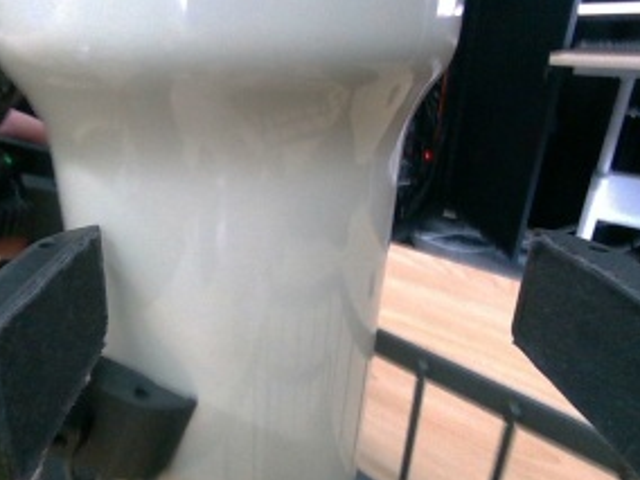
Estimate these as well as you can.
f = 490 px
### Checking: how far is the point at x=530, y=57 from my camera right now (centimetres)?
152.3 centimetres.

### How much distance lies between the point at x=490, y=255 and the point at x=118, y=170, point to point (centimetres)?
185.0 centimetres.

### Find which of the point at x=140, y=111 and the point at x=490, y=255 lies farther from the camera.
The point at x=490, y=255.

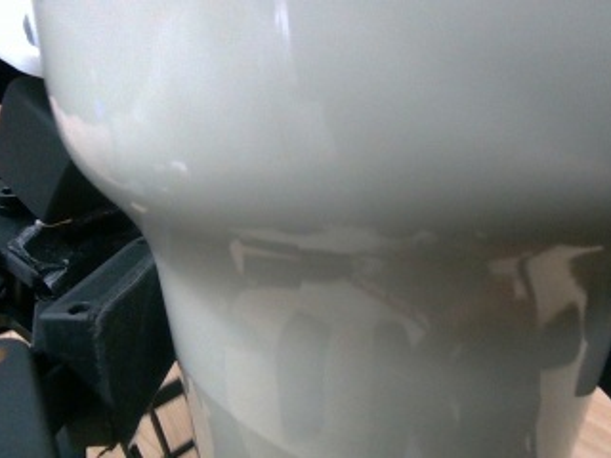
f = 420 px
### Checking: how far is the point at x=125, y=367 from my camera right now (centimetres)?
6.7 centimetres.

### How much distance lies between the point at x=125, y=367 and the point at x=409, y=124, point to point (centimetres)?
5.8 centimetres.

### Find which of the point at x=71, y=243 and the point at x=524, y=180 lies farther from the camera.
The point at x=71, y=243.

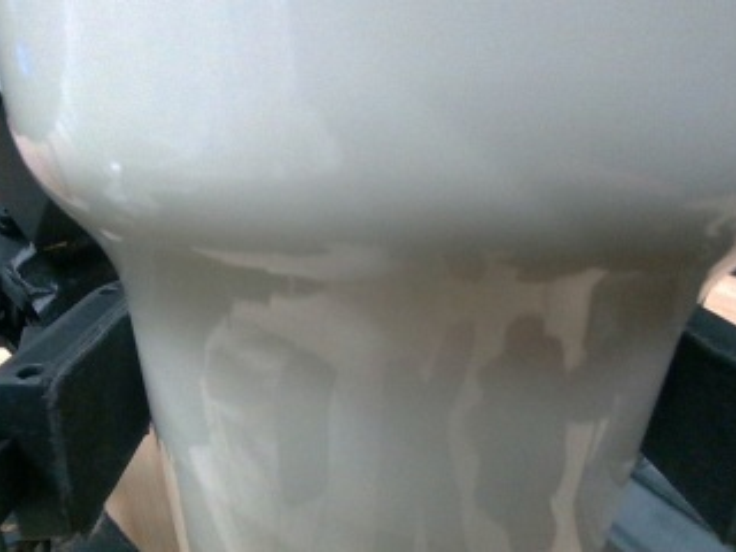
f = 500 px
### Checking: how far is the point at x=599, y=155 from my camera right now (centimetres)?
4.2 centimetres.

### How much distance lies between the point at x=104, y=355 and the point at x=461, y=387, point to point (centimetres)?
4.9 centimetres.

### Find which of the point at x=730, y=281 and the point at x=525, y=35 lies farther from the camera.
The point at x=730, y=281.

